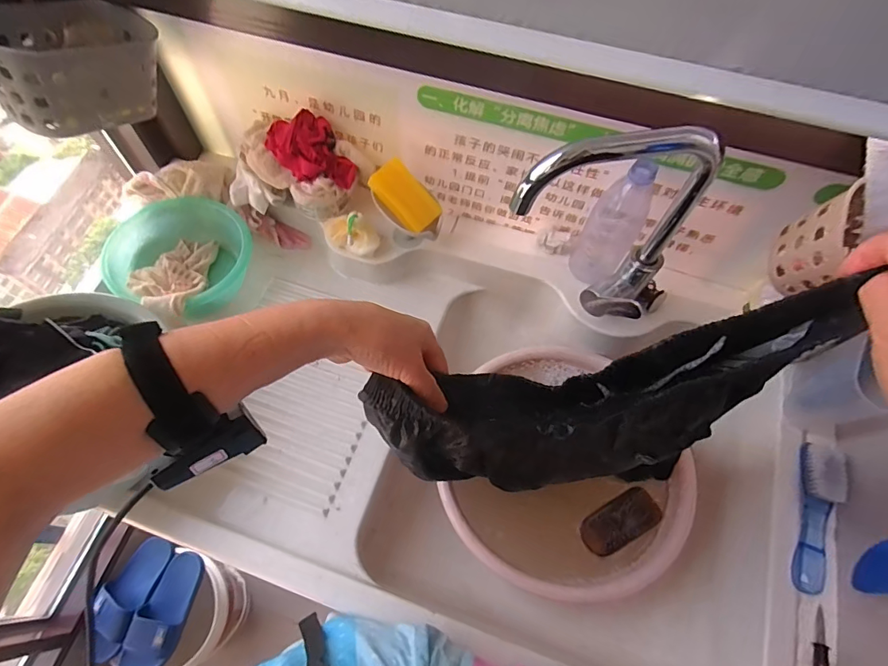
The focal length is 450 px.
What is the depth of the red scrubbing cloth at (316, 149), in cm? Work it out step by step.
Opposite edges: (292, 117), (348, 190)
Physical size across the line of sight ≈ 13.6 cm
Apparent size = √((348 - 292)² + (190 - 117)²) = 92 px
Distance from the camera = focal length × physical size / apparent size = 450 × 13.6 / 92 = 66.5 cm
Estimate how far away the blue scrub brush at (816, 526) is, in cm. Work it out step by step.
Opposite edges: (825, 442), (814, 596)
Physical size across the line of sight ≈ 19.5 cm
Apparent size = √((825 - 814)² + (596 - 442)²) = 154 px
Distance from the camera = focal length × physical size / apparent size = 450 × 19.5 / 154 = 57.0 cm
